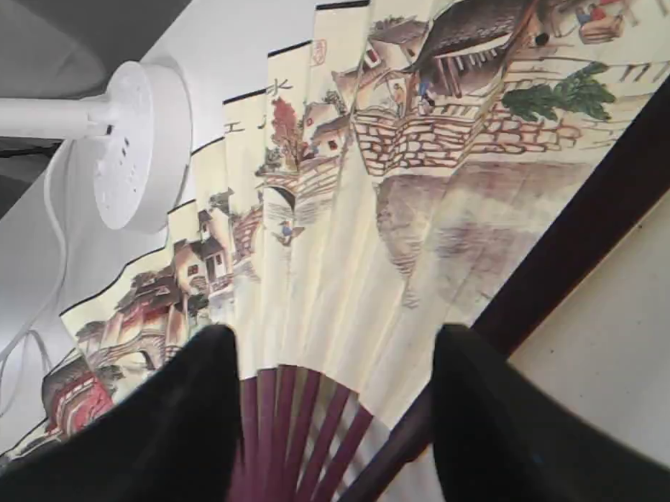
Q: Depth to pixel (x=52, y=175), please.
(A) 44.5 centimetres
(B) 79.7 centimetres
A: B
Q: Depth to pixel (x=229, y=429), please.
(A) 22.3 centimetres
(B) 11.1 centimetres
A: B
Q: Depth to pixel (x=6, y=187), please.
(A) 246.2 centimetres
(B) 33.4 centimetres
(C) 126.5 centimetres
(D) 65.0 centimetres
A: A
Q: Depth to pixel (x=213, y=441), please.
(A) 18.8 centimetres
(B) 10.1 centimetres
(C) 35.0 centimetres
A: B
